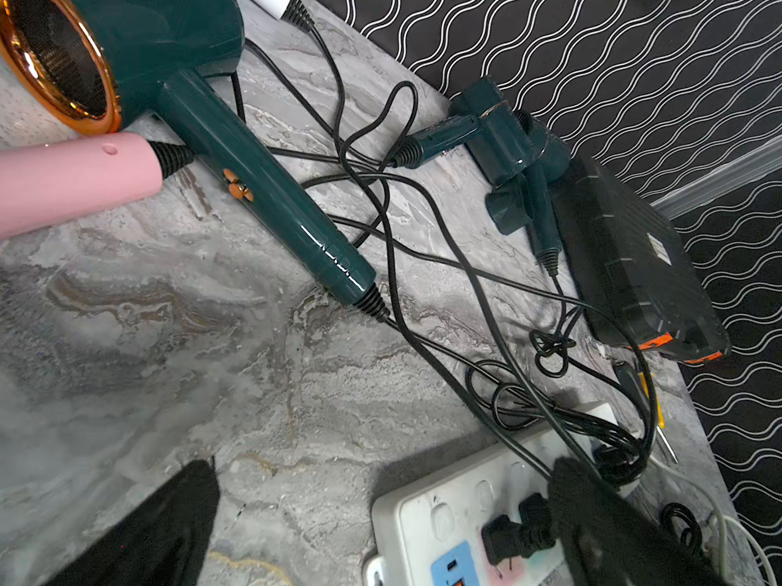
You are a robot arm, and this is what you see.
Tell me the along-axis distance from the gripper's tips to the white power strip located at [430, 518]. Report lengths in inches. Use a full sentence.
The forward offset of the white power strip located at [430, 518] from the gripper's fingertips along the tool axis is 2.4 in.
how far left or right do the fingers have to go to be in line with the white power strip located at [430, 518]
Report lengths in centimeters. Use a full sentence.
The left-right offset of the white power strip located at [430, 518] with respect to the end effector is 2.6 cm right.
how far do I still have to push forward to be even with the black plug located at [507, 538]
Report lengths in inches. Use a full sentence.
The along-axis distance from the fingertips to the black plug located at [507, 538] works out to 2.7 in.
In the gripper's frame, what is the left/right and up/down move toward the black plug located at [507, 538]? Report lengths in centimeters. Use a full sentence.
The alignment correction needed for the black plug located at [507, 538] in the gripper's frame is 7.7 cm right and 14.9 cm down.
